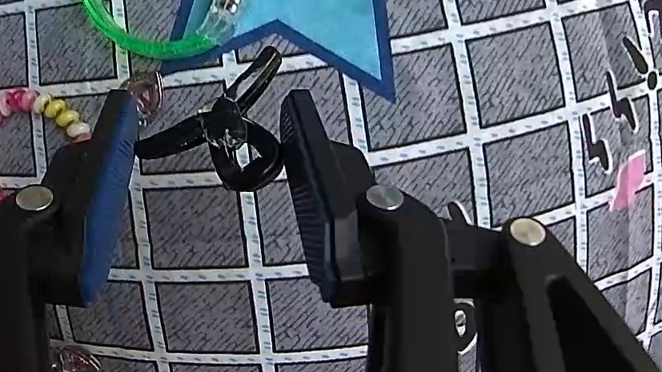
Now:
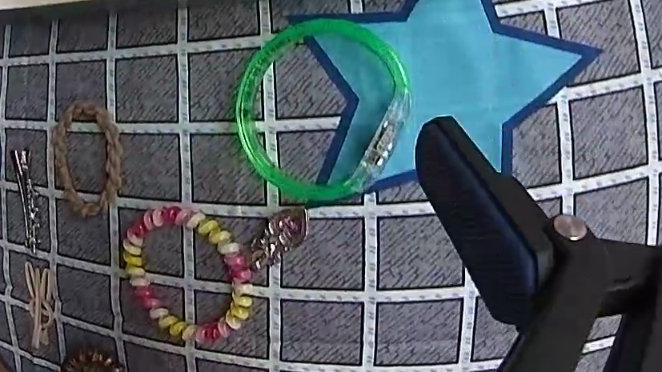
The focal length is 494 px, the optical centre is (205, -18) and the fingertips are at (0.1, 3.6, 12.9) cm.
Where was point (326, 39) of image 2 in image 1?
out of view
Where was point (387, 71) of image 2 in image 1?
out of view
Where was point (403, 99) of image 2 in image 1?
out of view
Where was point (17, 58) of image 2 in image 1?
out of view
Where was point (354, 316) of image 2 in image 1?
[229, 203]
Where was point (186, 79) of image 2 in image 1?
out of view
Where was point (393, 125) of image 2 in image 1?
out of view
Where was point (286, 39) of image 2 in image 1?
out of view
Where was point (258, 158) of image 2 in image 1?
[104, 23]
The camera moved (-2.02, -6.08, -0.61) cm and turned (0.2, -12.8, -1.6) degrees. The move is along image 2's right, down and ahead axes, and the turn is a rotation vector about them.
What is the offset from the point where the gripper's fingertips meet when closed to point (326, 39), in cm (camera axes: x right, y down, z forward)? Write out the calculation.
Same point in image 1: out of view, so can't triangulate
Depth ≈ 21.3 cm
Right of the camera = (x - centre x) · depth / focal length = (326 - 205) · 21.3 / 494 = 5.2 cm
Down from the camera = (y - centre y) · depth / focal length = (39 - (-18)) · 21.3 / 494 = 2.5 cm
From the fingertips = (right, down, depth) - fingertips = (5.2, 2.5, 21.3) - (0.1, 3.6, 12.9) = (5.1, -1.1, 8.4) cm
Between the fingers? no
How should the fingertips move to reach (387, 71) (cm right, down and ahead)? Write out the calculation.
Same point in image 1: out of view, so can't triangulate
Depth ≈ 19.7 cm
Right of the camera ≈ 7.7 cm
Down from the camera ≈ 3.8 cm
From the fingertips = (right, down, depth) - fingertips = (7.7, 3.8, 19.7) - (0.1, 3.6, 12.9) = (7.6, 0.2, 6.8) cm
Between the fingers? no
